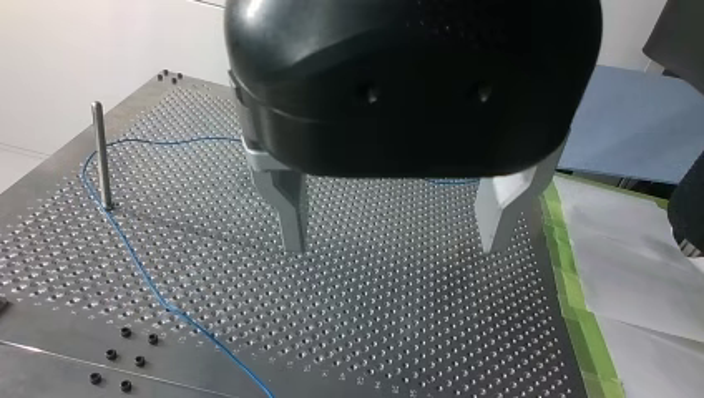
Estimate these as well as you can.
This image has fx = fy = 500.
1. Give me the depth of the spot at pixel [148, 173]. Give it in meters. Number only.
0.779
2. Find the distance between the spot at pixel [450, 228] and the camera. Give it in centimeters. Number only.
83.5
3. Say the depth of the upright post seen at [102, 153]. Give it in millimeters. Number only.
645
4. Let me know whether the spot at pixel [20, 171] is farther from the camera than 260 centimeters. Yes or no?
No.
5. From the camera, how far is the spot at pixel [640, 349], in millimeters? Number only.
697
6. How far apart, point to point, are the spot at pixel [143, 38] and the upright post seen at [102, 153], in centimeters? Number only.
99.3
